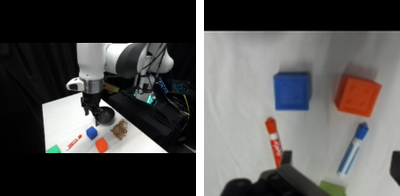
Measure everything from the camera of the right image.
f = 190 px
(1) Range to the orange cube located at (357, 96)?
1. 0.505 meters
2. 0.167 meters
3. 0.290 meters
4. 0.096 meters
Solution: 3. 0.290 meters
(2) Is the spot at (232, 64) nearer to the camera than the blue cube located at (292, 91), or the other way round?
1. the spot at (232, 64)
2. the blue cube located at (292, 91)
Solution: 2. the blue cube located at (292, 91)
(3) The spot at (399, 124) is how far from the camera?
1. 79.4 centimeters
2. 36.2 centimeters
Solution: 2. 36.2 centimeters
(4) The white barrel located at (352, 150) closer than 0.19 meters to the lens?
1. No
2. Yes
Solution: 1. No
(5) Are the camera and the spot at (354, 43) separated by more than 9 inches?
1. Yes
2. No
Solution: 1. Yes
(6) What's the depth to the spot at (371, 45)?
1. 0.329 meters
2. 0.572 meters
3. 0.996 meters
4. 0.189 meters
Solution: 1. 0.329 meters
